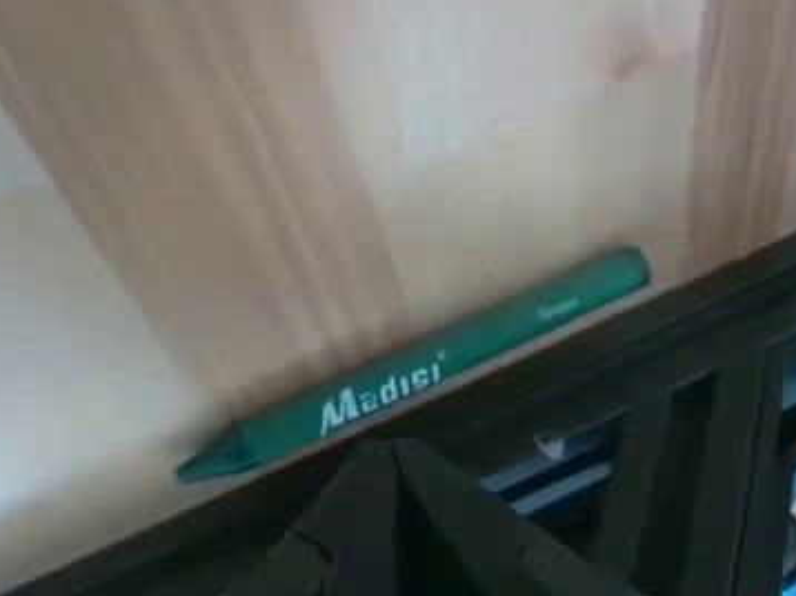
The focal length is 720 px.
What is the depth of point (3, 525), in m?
0.13
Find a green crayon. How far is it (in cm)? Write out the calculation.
Location: (414, 390)
Edge pixels: (178, 480), (643, 258)
Apparent span = √((643 − 178)² + (480 − 258)²) = 515 px
Physical span ≈ 9.2 cm
Depth = focal length × physical span / apparent span = 720 × 9.2 / 515 = 12.9 cm
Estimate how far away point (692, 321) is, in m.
0.13
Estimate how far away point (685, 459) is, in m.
0.12
